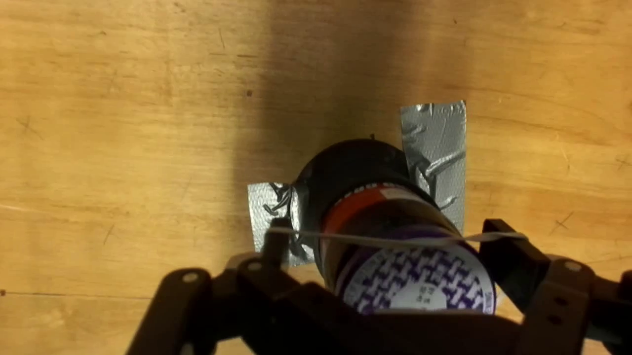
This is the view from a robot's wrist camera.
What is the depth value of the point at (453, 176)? 276 mm
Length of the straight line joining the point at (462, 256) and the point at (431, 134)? 135 mm
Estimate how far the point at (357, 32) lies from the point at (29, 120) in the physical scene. 231 mm
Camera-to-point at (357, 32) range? 244 mm
